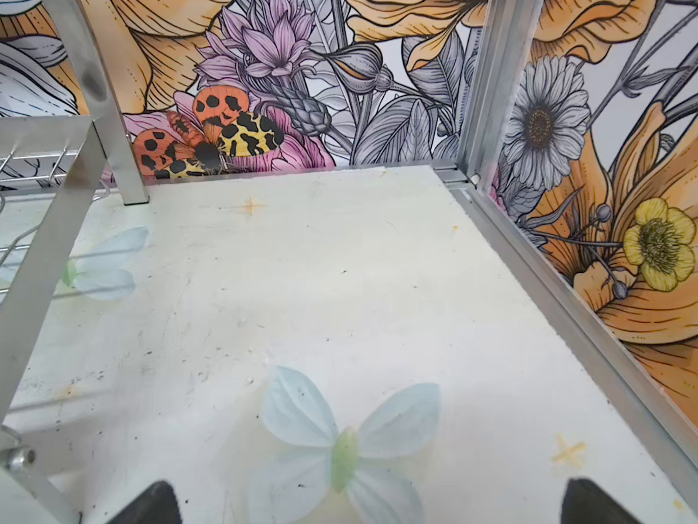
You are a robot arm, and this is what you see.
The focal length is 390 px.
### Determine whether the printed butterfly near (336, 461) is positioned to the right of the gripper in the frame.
Nope

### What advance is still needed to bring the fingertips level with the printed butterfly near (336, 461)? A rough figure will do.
Approximately 3 inches

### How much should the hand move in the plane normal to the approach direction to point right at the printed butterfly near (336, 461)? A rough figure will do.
1 inch to the left, 3 inches down

